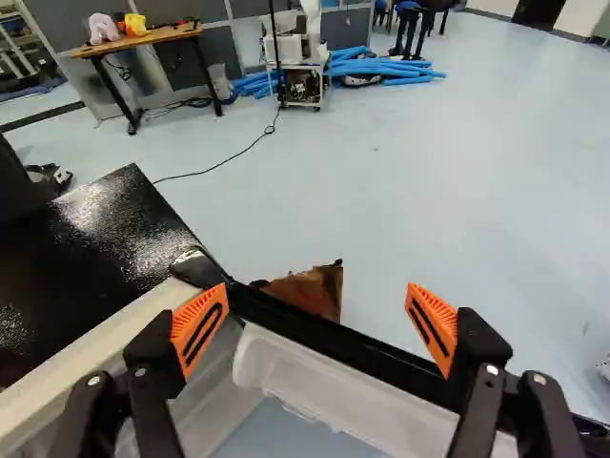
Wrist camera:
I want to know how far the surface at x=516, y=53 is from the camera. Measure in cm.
343.3 centimeters
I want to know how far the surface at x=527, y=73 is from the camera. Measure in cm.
289.5 centimeters
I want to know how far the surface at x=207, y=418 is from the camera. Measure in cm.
69.6 centimeters
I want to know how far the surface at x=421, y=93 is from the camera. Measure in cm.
257.8 centimeters
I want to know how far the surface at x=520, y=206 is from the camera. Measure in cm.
145.6 centimeters
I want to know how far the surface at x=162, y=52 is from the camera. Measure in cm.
228.0 centimeters
